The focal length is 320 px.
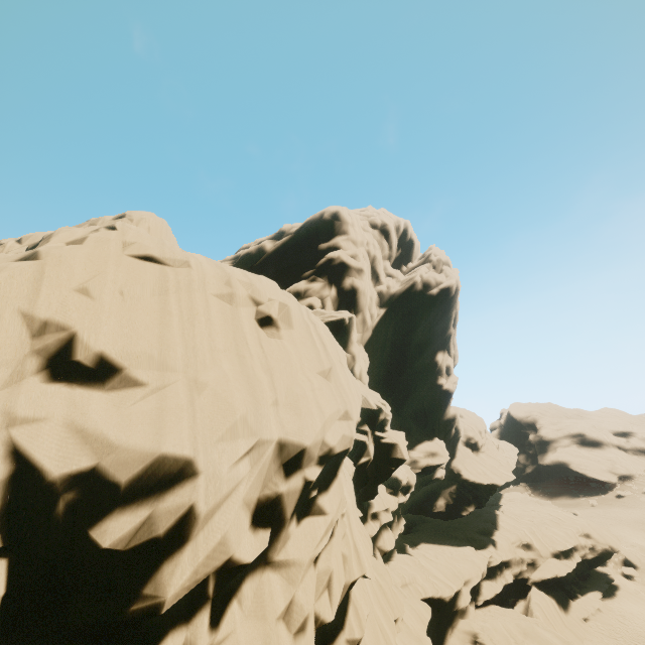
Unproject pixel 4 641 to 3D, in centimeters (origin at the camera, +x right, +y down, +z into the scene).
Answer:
(-485, 486, 492)

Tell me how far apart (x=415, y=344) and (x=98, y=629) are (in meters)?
34.2

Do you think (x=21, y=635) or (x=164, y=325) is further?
(x=164, y=325)

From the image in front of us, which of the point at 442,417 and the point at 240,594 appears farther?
the point at 442,417

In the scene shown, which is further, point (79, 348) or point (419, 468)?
point (419, 468)

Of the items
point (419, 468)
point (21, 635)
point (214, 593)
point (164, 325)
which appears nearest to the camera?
point (21, 635)

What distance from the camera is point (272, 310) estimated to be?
11.9 metres

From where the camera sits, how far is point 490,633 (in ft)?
83.4

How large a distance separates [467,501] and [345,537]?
35905mm

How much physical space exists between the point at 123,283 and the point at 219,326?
2.81 m

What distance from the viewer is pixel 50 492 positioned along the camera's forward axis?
5723 mm

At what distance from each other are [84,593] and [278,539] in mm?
3837

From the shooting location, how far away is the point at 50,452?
233 inches

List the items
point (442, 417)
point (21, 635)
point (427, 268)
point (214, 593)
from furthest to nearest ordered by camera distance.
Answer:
point (442, 417) > point (427, 268) > point (214, 593) > point (21, 635)

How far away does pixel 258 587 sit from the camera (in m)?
7.28

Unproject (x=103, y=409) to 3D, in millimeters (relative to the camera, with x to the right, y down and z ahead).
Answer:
(-4572, 1818, 6727)

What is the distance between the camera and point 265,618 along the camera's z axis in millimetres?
6926

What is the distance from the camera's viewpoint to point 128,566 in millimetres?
5711

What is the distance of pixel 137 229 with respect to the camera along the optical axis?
40.4 feet

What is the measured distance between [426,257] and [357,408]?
3194cm

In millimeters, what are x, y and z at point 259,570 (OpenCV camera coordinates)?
(-1456, 5741, 7453)

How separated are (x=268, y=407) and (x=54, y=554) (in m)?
4.63

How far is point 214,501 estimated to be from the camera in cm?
637
